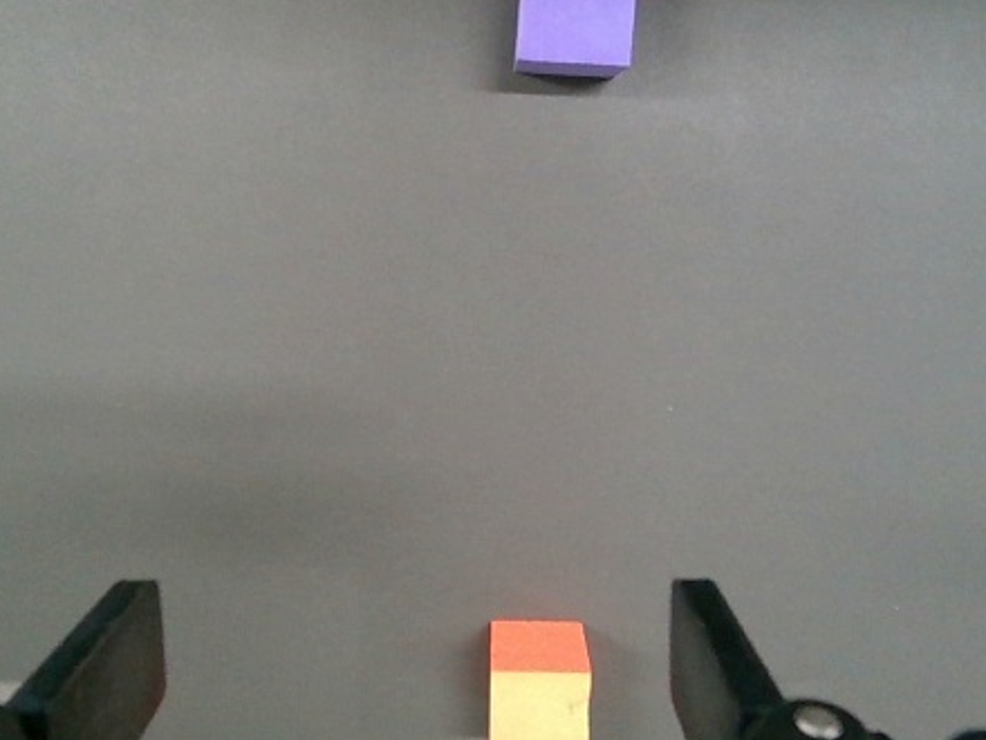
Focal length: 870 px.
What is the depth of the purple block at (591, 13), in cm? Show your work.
Actual size ~ 6.3 cm
Edge pixels: (518, 9), (637, 16)
Apparent size = sqrt((637 - 518)**2 + (16 - 9)**2) = 119 px
Distance = focal length * actual size / apparent size = 870 * 6.3 / 119 = 46.1 cm
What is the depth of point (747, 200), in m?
0.530
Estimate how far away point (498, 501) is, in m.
0.564
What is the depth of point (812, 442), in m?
0.549
